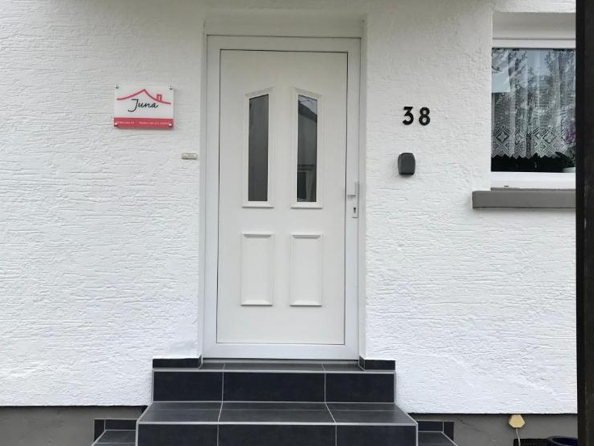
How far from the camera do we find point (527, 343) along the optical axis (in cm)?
406

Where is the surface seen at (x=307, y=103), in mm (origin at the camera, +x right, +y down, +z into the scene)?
(67, -821, 4375)

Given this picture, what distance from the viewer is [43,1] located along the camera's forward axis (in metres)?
3.97

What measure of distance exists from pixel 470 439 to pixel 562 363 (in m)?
0.76

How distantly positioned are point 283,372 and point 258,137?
1.60 m

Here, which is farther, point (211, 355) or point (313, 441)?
point (211, 355)

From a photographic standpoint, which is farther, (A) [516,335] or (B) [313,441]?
(A) [516,335]

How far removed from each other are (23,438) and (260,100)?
8.84 feet

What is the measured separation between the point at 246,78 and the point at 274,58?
0.78 ft

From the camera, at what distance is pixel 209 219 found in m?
4.26

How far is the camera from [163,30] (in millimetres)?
4026

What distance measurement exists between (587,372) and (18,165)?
341 cm

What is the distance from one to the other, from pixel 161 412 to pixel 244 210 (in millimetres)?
1461

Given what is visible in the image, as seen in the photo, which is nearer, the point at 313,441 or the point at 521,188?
the point at 313,441

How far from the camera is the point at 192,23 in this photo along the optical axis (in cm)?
404

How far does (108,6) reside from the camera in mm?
4002

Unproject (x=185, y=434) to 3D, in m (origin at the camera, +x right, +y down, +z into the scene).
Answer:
(-0.61, 1.15, 3.34)

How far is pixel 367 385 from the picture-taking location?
3923 millimetres

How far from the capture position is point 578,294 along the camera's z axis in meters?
2.97

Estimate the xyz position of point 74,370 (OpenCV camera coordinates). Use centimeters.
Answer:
(-141, 93, 387)

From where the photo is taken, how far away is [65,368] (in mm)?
3864
